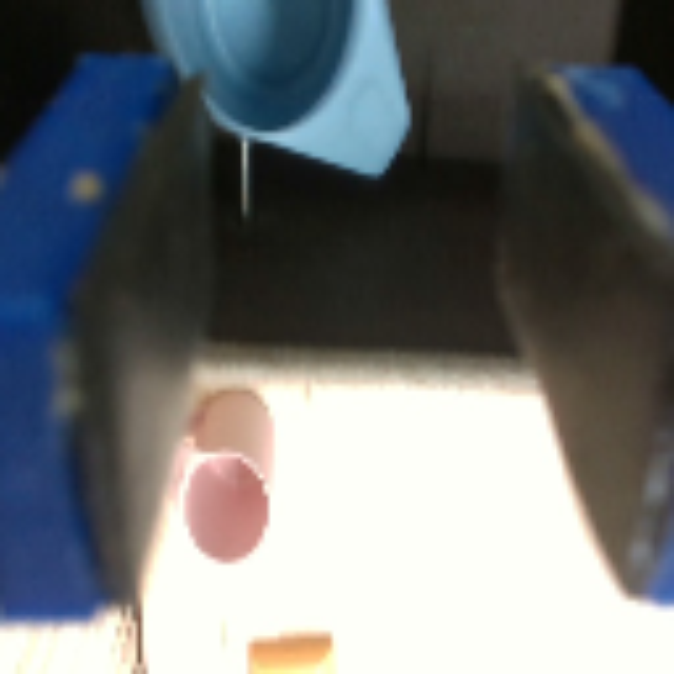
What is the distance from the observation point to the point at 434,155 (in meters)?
0.61

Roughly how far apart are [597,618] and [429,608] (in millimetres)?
191

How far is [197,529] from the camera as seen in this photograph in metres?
0.67

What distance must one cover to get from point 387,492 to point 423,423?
71 mm

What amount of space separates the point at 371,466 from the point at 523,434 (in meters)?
0.16

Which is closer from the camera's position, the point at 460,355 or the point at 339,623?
the point at 460,355

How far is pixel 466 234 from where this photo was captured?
22.23 inches

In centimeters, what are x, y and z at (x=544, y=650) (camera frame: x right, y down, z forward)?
(23.8, 27.1, 75.4)

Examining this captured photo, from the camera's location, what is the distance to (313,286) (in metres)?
0.50

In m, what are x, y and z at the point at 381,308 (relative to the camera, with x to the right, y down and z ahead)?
(0.033, -0.015, 0.480)

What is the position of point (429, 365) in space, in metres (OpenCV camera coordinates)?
(0.064, 0.016, 0.451)

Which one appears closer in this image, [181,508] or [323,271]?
[323,271]

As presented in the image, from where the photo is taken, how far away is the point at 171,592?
72.8 centimetres

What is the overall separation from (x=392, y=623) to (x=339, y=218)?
0.37 metres

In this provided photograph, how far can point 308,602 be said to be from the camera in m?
0.73

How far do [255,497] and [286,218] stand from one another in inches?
9.33

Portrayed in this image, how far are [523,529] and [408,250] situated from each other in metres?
0.31

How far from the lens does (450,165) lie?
609 mm

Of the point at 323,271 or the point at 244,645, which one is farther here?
the point at 244,645

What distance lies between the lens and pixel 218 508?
68.4cm

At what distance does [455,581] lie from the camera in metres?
0.73
